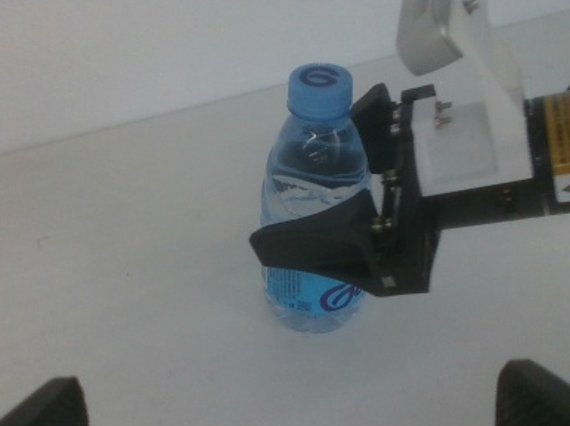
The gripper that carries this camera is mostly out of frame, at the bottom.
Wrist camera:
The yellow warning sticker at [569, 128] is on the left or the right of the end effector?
right
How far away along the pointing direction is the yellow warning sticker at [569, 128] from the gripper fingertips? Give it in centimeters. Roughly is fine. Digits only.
19
